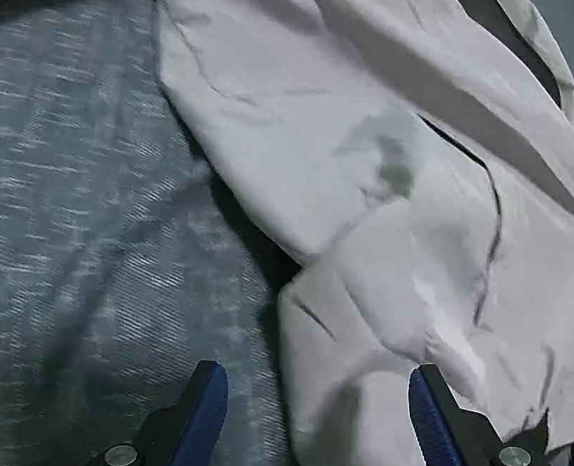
### Looking at this photo, what's the depth of point x=282, y=143, in inches? Reply in plain English.
Close to 7.5 in.

### Pick the farther one: point x=211, y=66 or point x=560, y=80. Reply in plain English.
I think point x=560, y=80.

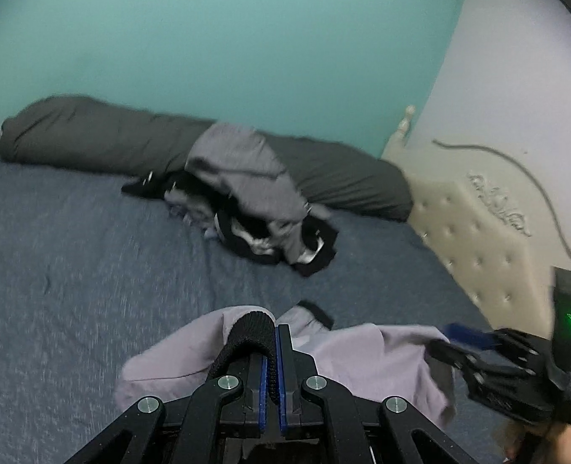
### Looking at this photo, what's the depth of point x=71, y=152, in inches? Reply in plain English.
Close to 24.0 in.

### Pick the farther one: point x=335, y=406 or point x=390, y=322. Reply in plain English.
I think point x=390, y=322.

